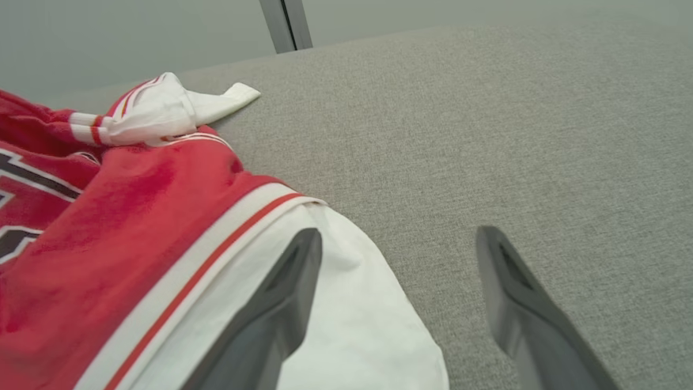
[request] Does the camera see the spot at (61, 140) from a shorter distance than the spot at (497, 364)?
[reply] No
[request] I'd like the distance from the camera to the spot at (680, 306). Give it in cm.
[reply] 15.0 centimeters
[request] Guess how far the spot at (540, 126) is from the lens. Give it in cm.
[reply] 24.7 centimeters
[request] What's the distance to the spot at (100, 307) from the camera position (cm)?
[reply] 16.4 centimeters
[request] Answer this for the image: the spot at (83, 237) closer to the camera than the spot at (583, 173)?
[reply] Yes
